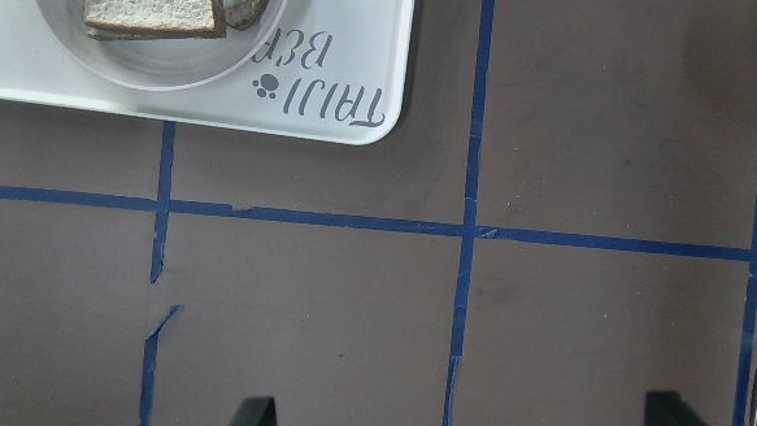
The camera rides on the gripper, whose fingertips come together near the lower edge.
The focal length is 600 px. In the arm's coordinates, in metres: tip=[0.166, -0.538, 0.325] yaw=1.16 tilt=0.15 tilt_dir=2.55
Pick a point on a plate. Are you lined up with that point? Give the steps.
Plate: at (144, 65)
Spot straight below the gripper: (418, 278)
Error right in the image ≈ -0.214 m
Error up in the image ≈ 0.174 m
Image right, in the arm's axes = (cos(yaw), sin(yaw)) = (cos(1.16), sin(1.16)) = (0.399, 0.917)
Image up, in the arm's axes = (-sin(yaw), cos(yaw)) = (-0.917, 0.399)
Move = error right × image right + error up × image up = -0.214 × (0.399, 0.917) + 0.174 × (-0.917, 0.399) = (-0.245, -0.127) m
New position = tip + move = (0.166, -0.538) + (-0.245, -0.127) = (-0.079, -0.665) m
Length of the move = √((-0.245)² + (-0.127)²) = 0.276 m
Lined up (within 0.02 m)? 0.276 ≥ 0.02, so no
